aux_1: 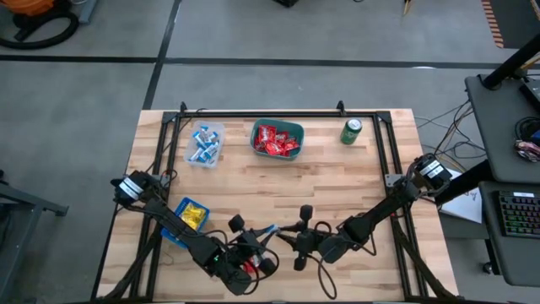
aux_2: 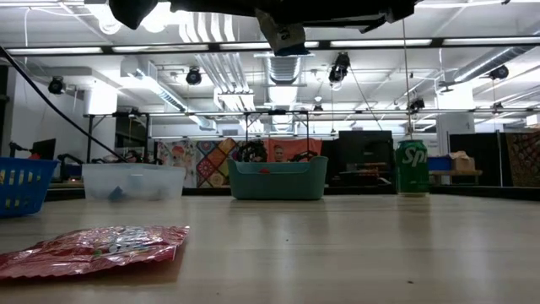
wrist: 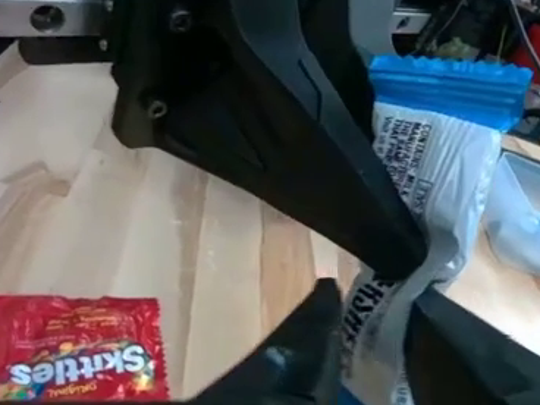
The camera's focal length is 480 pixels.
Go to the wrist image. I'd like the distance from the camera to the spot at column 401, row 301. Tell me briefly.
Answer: The depth is 96 mm.
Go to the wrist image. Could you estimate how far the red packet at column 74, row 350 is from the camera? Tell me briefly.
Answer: I'd estimate 246 mm.
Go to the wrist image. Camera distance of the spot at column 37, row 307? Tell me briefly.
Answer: Around 262 mm.
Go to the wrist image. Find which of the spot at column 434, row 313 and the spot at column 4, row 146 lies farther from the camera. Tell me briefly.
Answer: The spot at column 4, row 146 is more distant.
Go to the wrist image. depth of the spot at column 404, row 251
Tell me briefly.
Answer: I'd estimate 98 mm.
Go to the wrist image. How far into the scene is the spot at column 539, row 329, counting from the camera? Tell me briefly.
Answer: 385 mm, roughly.
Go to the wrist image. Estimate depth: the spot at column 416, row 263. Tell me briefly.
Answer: That's 96 mm.
